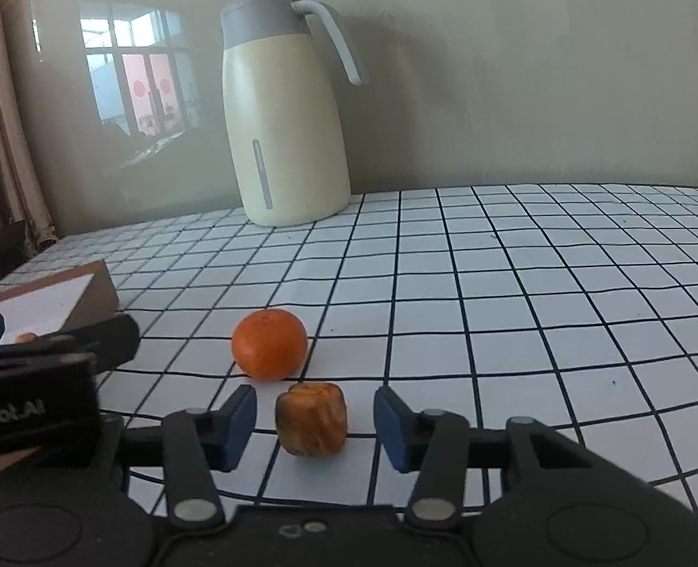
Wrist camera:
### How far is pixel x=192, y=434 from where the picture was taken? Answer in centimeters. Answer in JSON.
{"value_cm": 7.8}

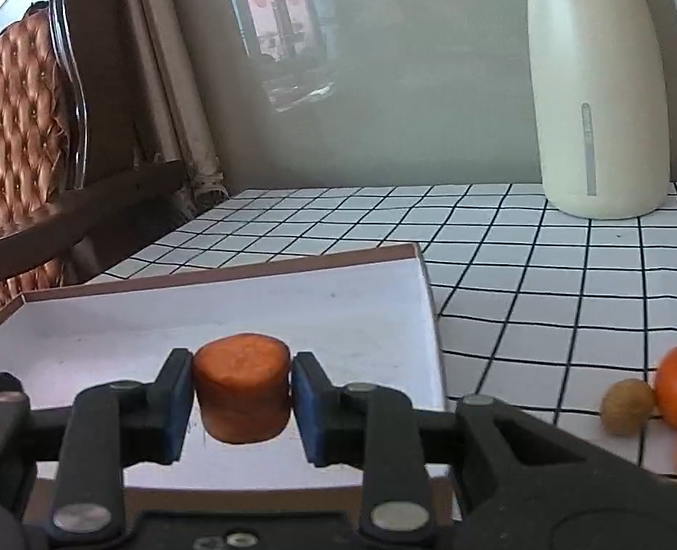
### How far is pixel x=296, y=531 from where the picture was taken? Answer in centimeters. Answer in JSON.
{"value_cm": 5.8}

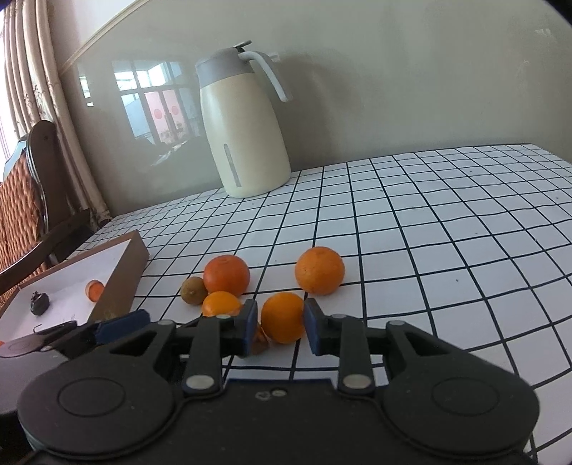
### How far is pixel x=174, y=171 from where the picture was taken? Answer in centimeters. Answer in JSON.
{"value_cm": 62.6}

